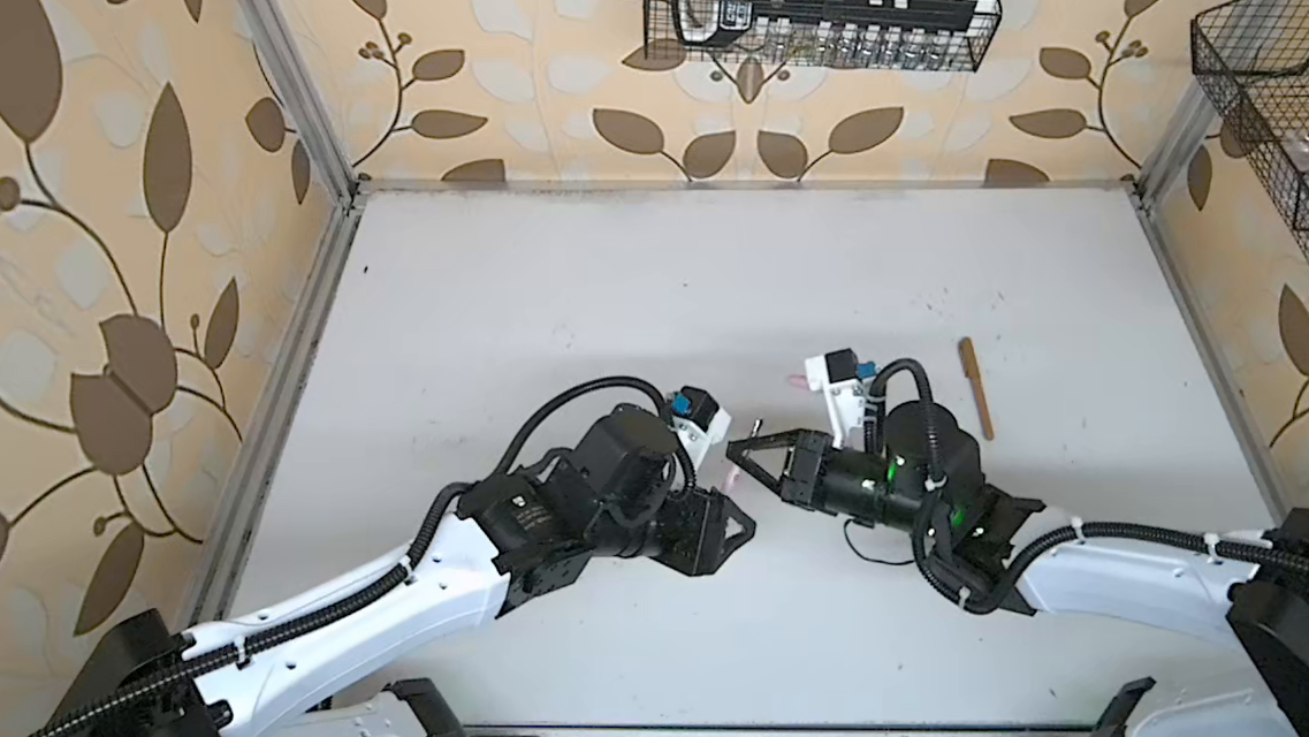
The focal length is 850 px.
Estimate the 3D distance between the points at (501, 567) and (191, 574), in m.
0.589
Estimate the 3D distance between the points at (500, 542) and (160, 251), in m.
0.558
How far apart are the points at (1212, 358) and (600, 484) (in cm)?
88.5
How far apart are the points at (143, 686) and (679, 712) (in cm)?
50.4
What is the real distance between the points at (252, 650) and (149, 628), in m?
0.055
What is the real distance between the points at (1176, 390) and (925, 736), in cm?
51.6
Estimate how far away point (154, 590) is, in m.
0.836
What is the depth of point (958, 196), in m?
1.215
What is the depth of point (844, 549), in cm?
73.2
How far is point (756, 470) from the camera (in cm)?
76.7
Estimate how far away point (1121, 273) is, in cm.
111.9
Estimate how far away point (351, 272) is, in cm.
114.0
